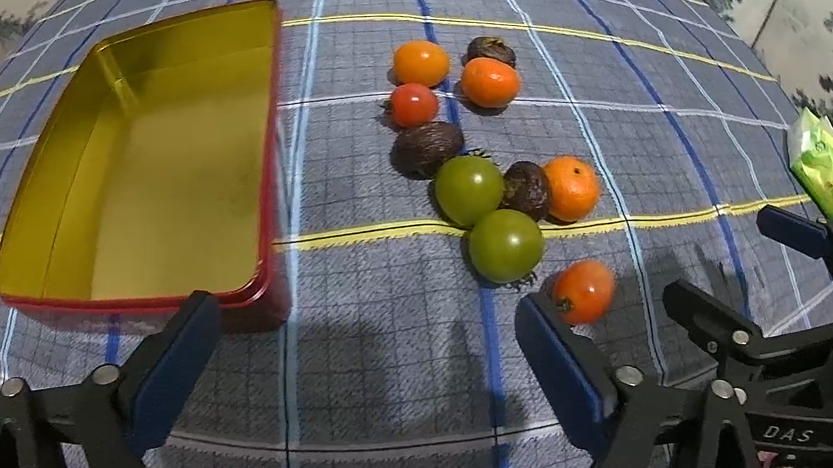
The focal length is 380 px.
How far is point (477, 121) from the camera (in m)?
0.246
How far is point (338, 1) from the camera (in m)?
0.350
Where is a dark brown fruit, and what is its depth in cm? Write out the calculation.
Pixel: (422, 149)
Endpoints: (399, 171), (449, 123)
Size in the image = √((449 - 399)² + (171 - 123)²) = 69 px
Physical size ≈ 4.0 cm
Depth = focal length × physical size / size in the image = 380 × 4.0 / 69 = 22.0 cm
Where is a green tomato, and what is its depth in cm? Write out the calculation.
Pixel: (466, 183)
Endpoints: (439, 207), (496, 166)
Size in the image = √((496 - 439)² + (207 - 166)²) = 70 px
Physical size ≈ 3.6 cm
Depth = focal length × physical size / size in the image = 380 × 3.6 / 70 = 19.5 cm
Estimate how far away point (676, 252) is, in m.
0.183
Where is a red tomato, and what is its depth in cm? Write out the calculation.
Pixel: (412, 102)
Endpoints: (389, 104), (438, 104)
Size in the image = 438 - 389 = 49 px
Physical size ≈ 3.0 cm
Depth = focal length × physical size / size in the image = 380 × 3.0 / 49 = 23.3 cm
